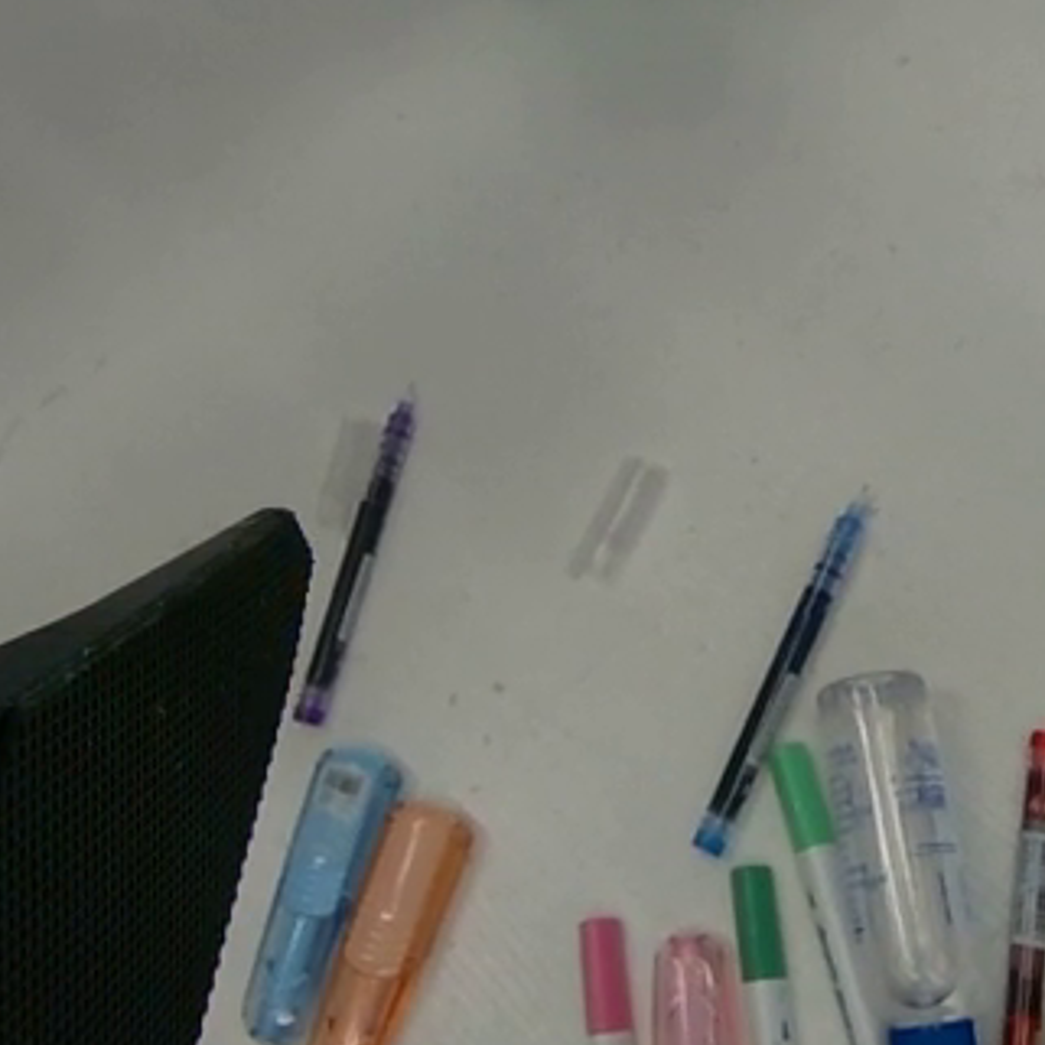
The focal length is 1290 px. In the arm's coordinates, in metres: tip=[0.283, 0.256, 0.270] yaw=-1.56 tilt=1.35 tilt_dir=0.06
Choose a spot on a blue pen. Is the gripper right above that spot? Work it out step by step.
Blue pen: at (356, 786)
Where the gripper would land: (866, 794)
Error right in the picture ~ -0.158 m
Error up in the picture ~ 0.008 m
Picture right, in the arm's axes = (cos(yaw), sin(yaw)) = (cos(-1.56), sin(-1.56)) = (0.011, -1.000)
Picture up, in the arm's axes = (-sin(yaw), cos(yaw)) = (1.000, 0.011)
Move = error right * picture right + error up * picture up = -0.158 * (0.011, -1.000) + 0.008 * (1.000, 0.011) = (0.006, 0.158) m
Goal = tip + move = (0.283, 0.256) + (0.006, 0.158) = (0.289, 0.414) m
Distance to move = sqrt(0.006**2 + 0.158**2) = 0.158 m
Lined up (within 0.02 m)? 0.158 >= 0.02, so no
